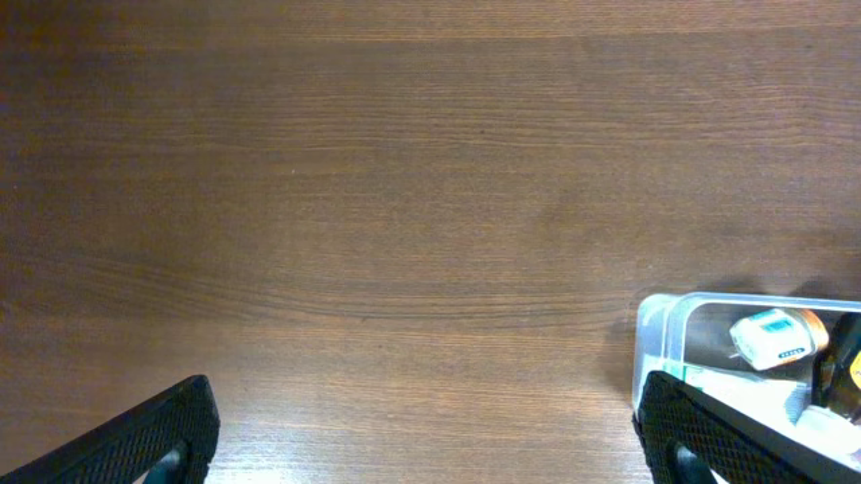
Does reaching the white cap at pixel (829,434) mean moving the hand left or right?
Pretty sure it's right.

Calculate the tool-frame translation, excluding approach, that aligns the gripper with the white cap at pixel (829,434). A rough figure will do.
It's 32 cm to the right and 22 cm down.

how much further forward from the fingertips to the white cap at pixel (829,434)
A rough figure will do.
About 17 cm, forward only.

